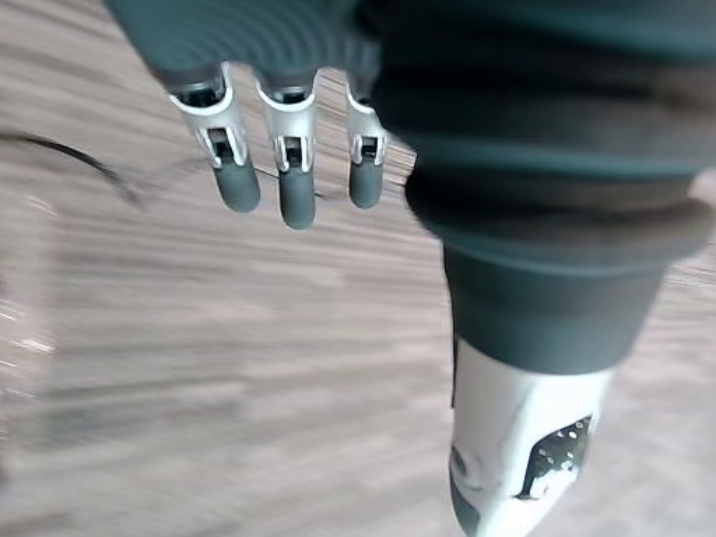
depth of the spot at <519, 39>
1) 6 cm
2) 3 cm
1)
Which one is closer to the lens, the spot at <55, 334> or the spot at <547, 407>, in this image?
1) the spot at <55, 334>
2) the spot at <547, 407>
2)
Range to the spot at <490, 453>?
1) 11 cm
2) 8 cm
2)
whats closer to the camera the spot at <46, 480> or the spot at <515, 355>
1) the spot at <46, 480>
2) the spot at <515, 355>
2)
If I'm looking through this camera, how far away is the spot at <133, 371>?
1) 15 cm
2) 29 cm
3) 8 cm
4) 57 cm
4)
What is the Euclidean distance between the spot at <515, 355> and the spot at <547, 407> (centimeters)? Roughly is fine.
1 cm
